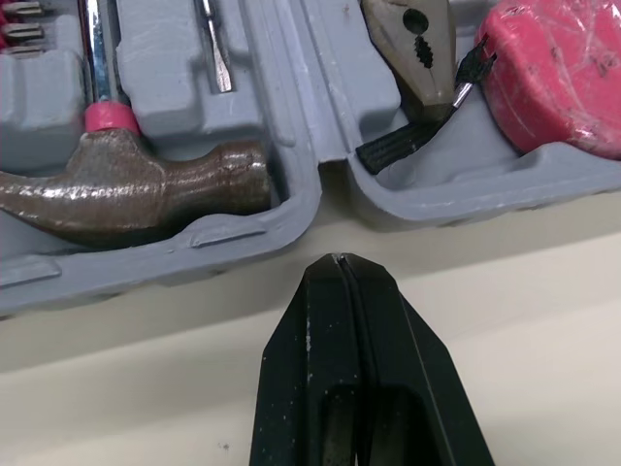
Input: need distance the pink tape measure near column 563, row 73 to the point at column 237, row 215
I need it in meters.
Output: About 0.094 meters
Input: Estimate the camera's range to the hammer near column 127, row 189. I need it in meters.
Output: About 0.086 meters
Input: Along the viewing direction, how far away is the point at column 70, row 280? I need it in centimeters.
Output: About 7.8 centimeters
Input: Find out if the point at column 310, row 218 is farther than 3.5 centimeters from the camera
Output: Yep
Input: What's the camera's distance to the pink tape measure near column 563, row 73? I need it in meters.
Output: About 0.101 meters
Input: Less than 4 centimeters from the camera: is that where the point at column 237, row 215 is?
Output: Nope
